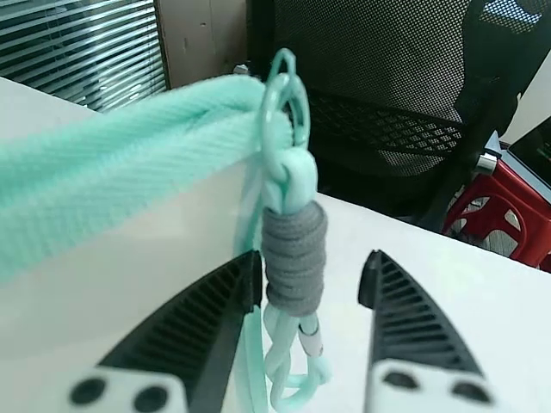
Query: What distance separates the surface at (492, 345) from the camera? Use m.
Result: Maybe 0.299 meters.
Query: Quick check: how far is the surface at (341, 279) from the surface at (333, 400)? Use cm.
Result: About 9.9 centimeters apart.
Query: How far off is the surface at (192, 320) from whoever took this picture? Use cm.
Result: Maybe 9.8 centimeters.
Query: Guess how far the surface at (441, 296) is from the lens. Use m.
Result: About 0.327 meters from the camera.
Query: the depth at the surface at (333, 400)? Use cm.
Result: Somewhere near 24.8 centimeters.
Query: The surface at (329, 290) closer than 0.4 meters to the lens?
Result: Yes
